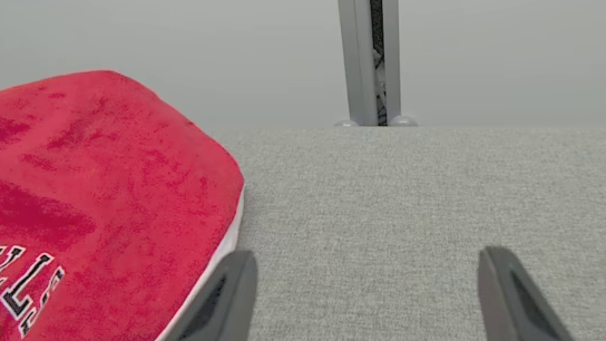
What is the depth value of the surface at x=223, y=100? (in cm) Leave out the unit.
71.5
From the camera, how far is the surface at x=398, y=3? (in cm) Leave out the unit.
63.0
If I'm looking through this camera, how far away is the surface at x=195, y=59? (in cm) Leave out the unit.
69.7
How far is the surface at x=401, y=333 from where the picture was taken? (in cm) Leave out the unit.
20.8
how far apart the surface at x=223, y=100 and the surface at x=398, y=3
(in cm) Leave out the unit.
24.6
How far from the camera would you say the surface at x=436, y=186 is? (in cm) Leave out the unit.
30.7
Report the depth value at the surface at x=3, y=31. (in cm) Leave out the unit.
72.5
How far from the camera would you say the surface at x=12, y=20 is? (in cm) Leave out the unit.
71.5
